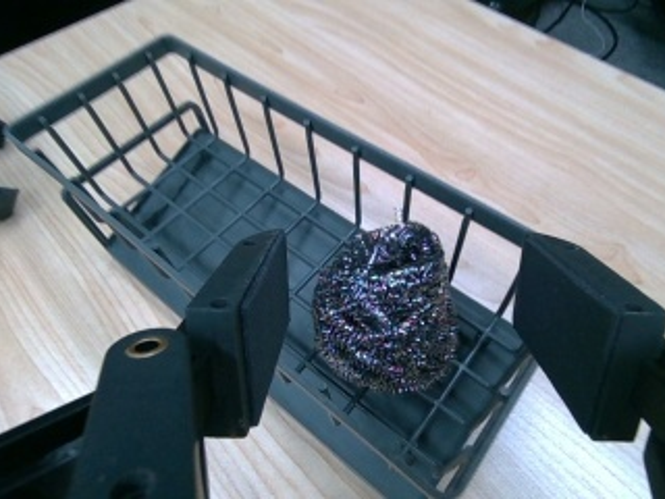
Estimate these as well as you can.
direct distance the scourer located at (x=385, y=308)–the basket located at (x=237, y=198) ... 145 mm
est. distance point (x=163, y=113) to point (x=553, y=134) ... 297 mm
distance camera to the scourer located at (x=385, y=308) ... 149 mm
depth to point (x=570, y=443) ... 206 mm
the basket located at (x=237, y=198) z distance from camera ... 265 mm
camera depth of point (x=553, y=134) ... 318 mm
